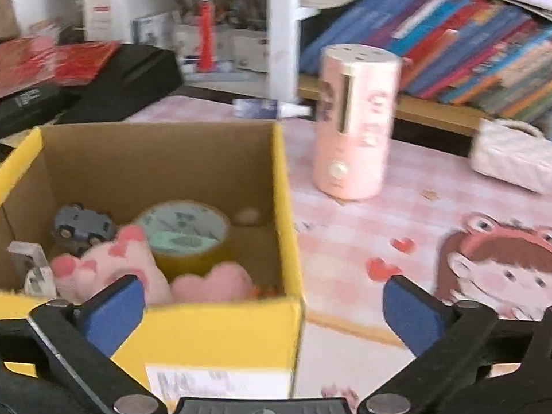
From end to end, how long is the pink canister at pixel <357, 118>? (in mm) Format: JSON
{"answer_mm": 173}

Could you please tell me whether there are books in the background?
Yes, there is a row of books on a shelf in the background.

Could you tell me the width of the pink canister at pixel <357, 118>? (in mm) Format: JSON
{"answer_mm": 85}

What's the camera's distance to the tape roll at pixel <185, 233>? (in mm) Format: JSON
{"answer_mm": 365}

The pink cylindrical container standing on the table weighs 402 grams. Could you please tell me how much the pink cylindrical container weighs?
The pink cylindrical container weighs 402 grams.

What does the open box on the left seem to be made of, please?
It seems to be made of cardboard.

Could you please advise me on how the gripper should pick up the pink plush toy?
Please close the gripper gently around its body, since it looks soft and could be squashed.

